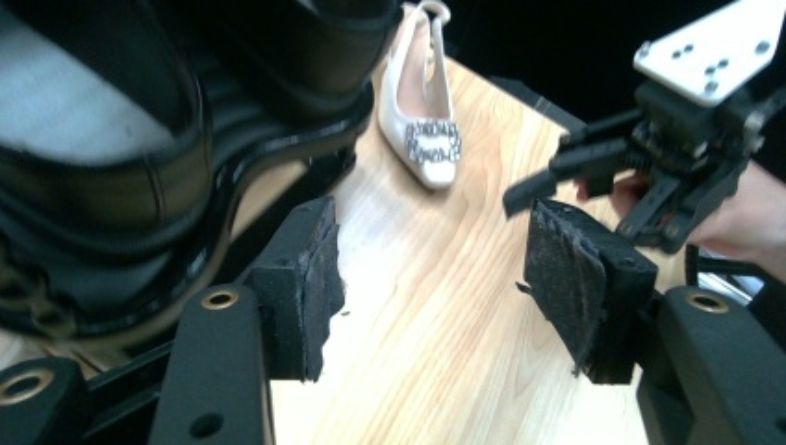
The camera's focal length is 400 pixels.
Can you tell how far the sparkly buckle is from the camera (centimetres)? No need to be exact. Format: JSON -> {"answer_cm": 40}
What would you say the width of the sparkly buckle is (centimetres)? No need to be exact. Format: JSON -> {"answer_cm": 6}
What's the camera's distance to the white slingback shoe (centimetres)? No need to be exact. Format: JSON -> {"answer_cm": 44}
